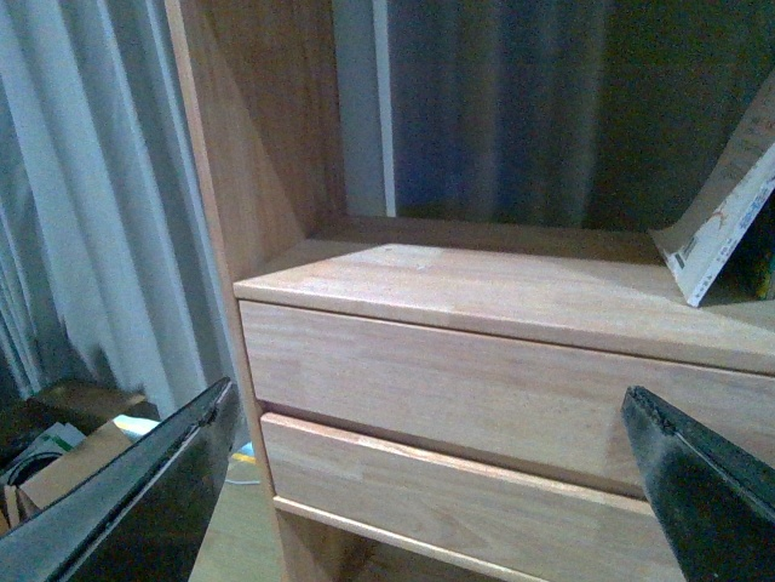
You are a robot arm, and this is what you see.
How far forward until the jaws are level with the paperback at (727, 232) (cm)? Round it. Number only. 29
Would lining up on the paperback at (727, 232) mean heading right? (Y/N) Y
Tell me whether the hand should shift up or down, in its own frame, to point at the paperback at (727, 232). down
